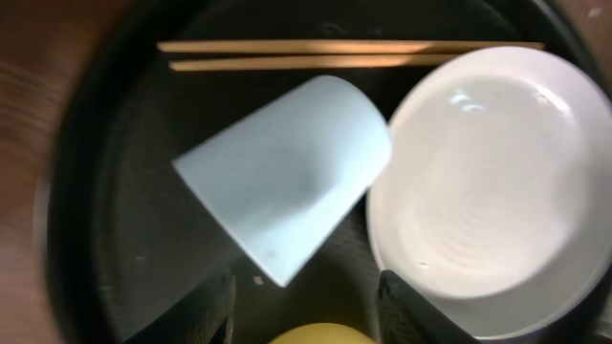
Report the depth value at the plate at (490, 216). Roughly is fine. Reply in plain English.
From the viewpoint of this photo, the plate at (490, 216) is 22 centimetres away.

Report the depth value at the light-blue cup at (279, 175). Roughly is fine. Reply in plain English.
From the viewpoint of this photo, the light-blue cup at (279, 175) is 12 centimetres away.

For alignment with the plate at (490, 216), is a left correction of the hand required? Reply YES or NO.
NO

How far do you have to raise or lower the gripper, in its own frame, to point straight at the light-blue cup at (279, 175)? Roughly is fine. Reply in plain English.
In the eye-in-hand camera, the up/down gap between the gripper's aim and the light-blue cup at (279, 175) is 2 centimetres up.

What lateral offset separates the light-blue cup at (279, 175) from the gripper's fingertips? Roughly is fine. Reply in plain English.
In the left-right direction, the light-blue cup at (279, 175) is displaced from the claw by 1 centimetre left.

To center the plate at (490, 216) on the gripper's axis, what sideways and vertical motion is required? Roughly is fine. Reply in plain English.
In gripper coordinates, pointing the fingers straight at the plate at (490, 216) calls for a shift of 13 centimetres right and 5 centimetres down.

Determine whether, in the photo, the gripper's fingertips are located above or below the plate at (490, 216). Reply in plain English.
In the photo, the gripper's fingertips are below the plate at (490, 216).

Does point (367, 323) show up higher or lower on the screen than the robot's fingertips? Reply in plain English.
In the 2D image, point (367, 323) appears lower than the robot's fingertips.

